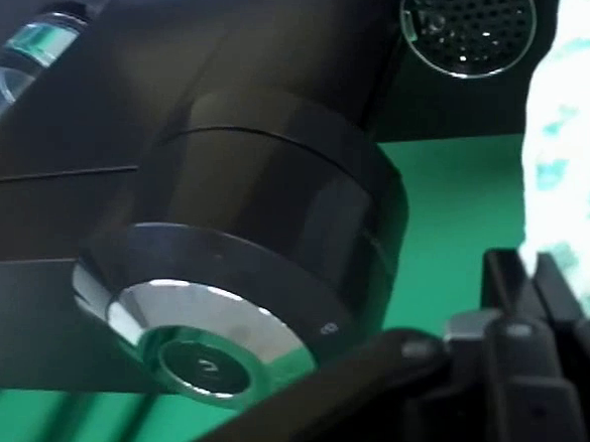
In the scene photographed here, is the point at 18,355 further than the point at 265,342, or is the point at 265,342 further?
the point at 18,355

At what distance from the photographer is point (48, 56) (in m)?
0.57

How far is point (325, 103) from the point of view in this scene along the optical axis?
15.90 inches

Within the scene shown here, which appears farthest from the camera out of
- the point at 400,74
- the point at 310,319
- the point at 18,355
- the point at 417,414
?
the point at 400,74

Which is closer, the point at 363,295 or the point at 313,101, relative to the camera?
the point at 363,295

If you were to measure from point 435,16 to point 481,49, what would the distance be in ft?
0.13

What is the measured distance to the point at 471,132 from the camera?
585 millimetres

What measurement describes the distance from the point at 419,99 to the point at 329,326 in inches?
12.16

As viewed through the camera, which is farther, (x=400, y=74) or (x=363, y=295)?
(x=400, y=74)

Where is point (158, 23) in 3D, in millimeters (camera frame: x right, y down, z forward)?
(-90, -134, 515)

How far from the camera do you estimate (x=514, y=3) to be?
46.0 cm

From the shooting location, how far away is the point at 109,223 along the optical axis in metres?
0.34

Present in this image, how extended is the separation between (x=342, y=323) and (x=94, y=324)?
5.47 inches

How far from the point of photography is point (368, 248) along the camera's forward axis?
333 millimetres

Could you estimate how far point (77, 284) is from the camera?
351 mm

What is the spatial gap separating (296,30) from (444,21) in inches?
4.31

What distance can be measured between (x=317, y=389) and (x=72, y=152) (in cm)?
34.4

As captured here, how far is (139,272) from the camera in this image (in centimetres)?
32.5

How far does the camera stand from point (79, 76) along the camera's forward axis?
495 mm

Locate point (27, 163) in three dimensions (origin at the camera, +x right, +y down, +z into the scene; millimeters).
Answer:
(-145, -32, 430)

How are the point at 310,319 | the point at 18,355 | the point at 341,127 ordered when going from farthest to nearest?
the point at 18,355 → the point at 341,127 → the point at 310,319

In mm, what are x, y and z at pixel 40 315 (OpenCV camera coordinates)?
(-126, 48, 393)

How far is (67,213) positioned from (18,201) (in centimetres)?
3.9
